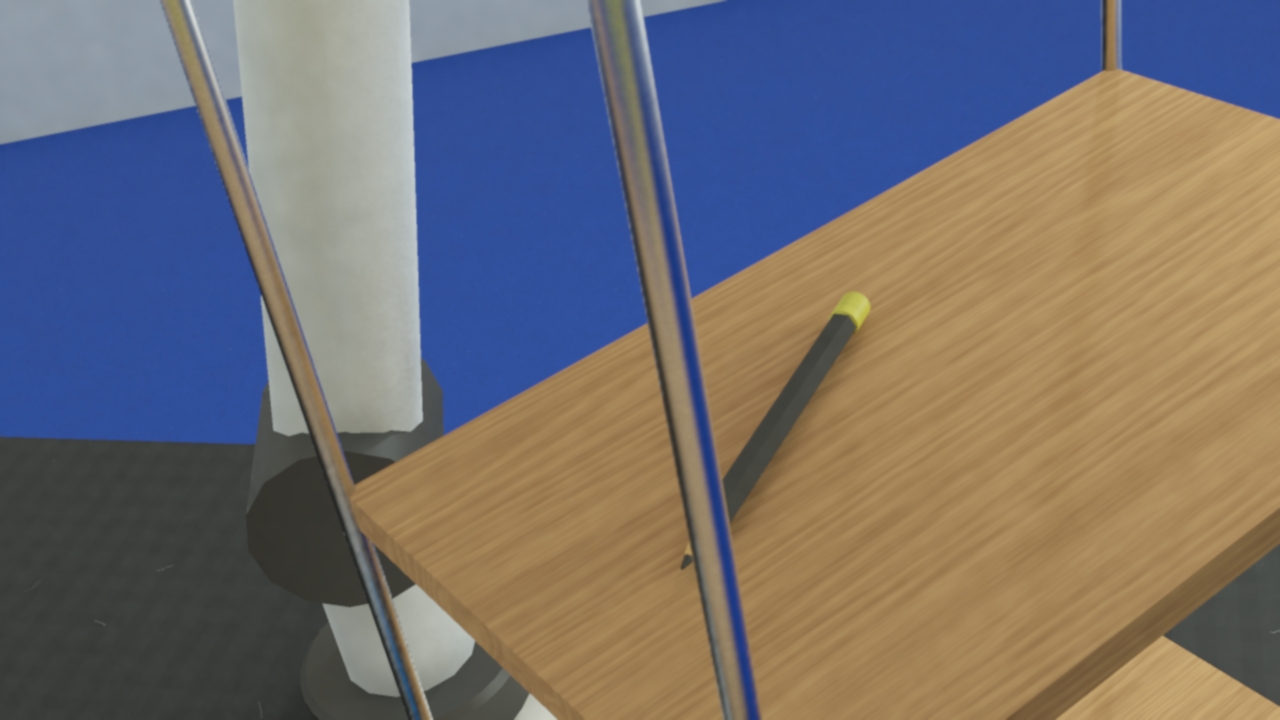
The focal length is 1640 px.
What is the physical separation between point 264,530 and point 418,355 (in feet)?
0.360

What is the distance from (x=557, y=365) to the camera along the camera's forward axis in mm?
2526

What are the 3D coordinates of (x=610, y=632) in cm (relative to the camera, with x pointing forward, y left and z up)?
(46.0, 0.8, -7.6)

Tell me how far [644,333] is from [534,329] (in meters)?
2.047

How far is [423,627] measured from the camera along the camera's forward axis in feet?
2.774

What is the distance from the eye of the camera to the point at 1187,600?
0.446 m

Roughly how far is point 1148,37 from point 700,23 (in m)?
0.931

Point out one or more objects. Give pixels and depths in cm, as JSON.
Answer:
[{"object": "pencil", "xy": [790, 404], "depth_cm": 51.7}]

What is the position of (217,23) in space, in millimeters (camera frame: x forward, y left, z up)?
(3488, 900, 716)

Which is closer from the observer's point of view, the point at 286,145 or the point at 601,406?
the point at 601,406

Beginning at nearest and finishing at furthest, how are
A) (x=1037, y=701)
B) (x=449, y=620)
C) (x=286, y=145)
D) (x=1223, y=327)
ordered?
(x=1037, y=701) < (x=1223, y=327) < (x=286, y=145) < (x=449, y=620)

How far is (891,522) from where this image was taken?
478 millimetres

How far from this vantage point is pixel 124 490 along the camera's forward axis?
3.679ft

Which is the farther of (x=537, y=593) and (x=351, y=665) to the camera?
(x=351, y=665)

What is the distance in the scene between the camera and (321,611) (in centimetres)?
98.6

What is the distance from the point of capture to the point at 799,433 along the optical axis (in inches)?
20.47

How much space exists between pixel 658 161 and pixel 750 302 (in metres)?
0.322

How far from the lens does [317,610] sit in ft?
3.239
